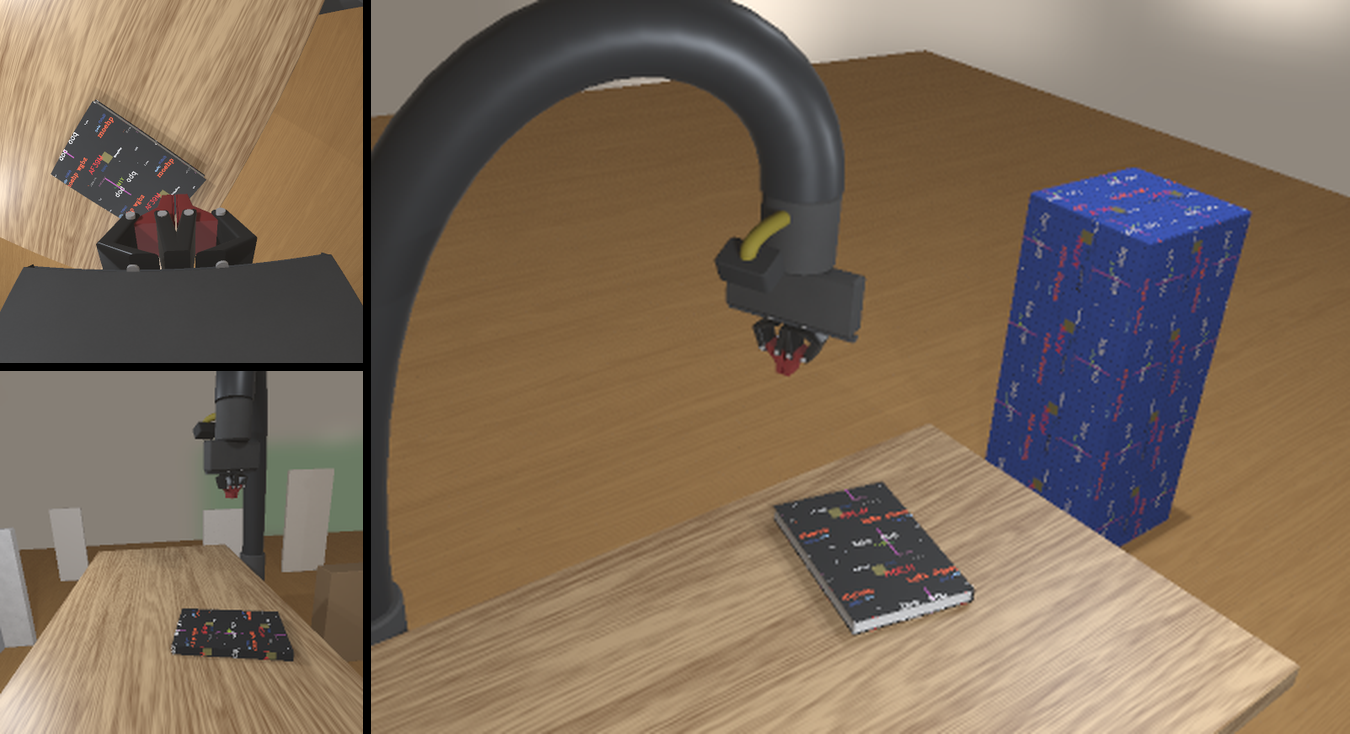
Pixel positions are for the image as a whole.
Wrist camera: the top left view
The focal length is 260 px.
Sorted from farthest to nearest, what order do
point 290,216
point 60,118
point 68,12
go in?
point 290,216, point 60,118, point 68,12

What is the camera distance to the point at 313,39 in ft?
3.634

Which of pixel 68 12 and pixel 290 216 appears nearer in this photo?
pixel 68 12

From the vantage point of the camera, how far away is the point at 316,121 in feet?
4.278

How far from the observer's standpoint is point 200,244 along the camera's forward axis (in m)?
0.127

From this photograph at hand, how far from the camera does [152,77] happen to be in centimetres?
34.9

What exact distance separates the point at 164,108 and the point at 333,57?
1.275m

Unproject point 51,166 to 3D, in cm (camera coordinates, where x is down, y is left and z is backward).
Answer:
(-2.4, 21.3, -39.8)

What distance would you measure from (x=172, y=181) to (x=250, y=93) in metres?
0.177

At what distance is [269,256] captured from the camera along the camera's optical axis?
5.581 ft

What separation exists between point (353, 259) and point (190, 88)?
217.6 cm

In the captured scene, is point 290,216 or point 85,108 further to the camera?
point 290,216

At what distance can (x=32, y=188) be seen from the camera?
1.352 ft

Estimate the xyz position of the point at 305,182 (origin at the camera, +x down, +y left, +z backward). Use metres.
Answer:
(0.010, -0.744, -1.466)

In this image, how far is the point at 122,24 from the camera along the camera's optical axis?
312 millimetres

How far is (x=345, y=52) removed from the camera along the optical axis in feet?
3.720

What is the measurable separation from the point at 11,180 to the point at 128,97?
0.261 meters

